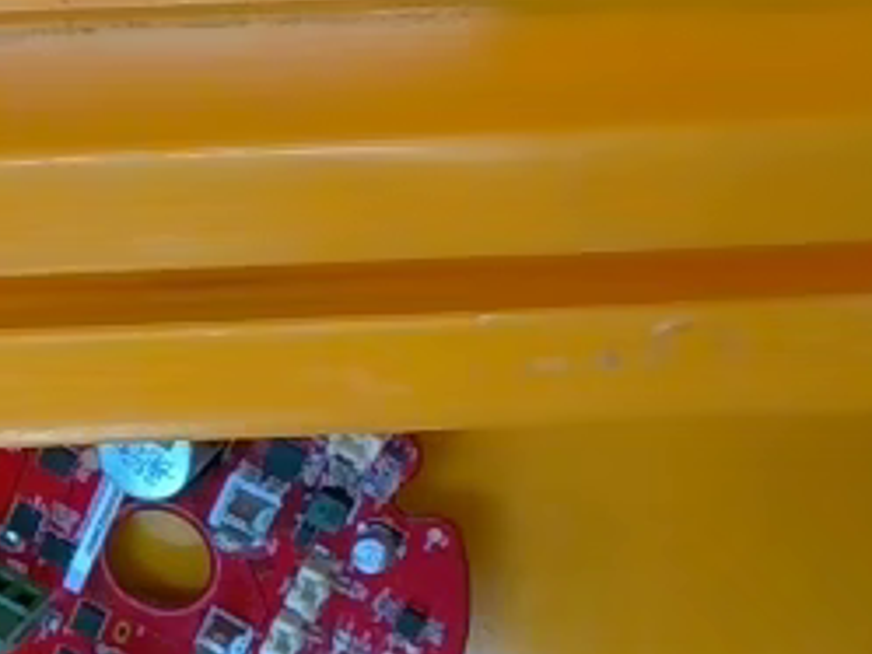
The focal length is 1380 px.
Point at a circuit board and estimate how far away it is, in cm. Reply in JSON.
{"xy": [320, 634], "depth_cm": 23.4}
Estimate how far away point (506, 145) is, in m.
0.155
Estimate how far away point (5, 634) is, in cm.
22.8
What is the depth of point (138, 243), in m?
0.157
